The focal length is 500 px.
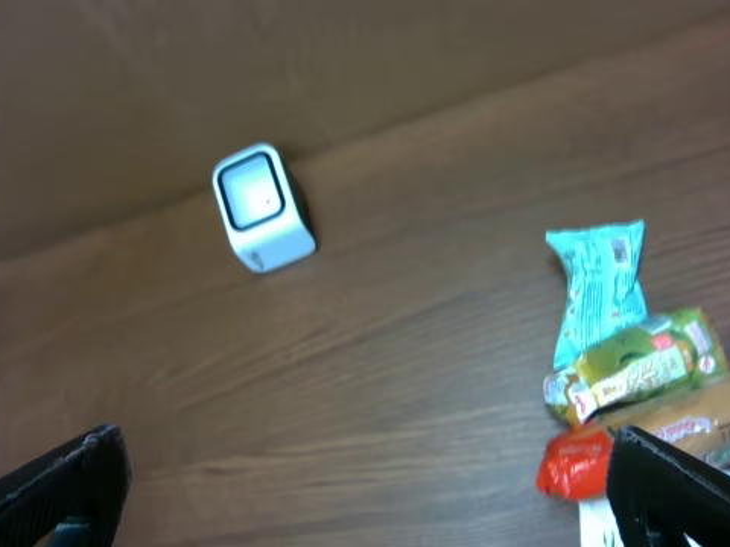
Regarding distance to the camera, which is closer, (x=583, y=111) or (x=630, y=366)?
(x=630, y=366)

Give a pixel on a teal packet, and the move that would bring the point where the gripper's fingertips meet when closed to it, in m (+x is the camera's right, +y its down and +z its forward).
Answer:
(599,289), offset (0.211, -0.020, 0.347)

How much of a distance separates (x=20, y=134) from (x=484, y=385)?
2.080 ft

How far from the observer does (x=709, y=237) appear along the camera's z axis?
1.511ft

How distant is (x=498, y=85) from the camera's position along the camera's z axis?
621mm

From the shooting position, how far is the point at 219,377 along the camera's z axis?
578 millimetres

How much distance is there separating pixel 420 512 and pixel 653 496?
408 millimetres

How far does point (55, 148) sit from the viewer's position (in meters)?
0.643

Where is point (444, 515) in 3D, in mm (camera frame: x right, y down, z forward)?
(71, 216, 438)

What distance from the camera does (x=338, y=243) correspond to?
602 millimetres

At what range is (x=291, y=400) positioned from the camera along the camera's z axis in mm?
535

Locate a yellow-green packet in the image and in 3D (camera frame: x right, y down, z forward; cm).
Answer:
(641, 365), at (21.5, 7.2, 38.1)

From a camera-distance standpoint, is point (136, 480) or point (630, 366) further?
point (136, 480)

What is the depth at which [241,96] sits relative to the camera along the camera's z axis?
1.971 feet

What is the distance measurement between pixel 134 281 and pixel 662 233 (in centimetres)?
65.3

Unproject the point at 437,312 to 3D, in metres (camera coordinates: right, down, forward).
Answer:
(0.076, 0.041, 0.521)

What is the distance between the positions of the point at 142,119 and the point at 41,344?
358 millimetres

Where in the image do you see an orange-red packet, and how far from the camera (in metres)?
(577, 462), 0.353 metres

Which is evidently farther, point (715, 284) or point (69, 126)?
point (69, 126)

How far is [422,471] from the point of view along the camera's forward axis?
0.461 m
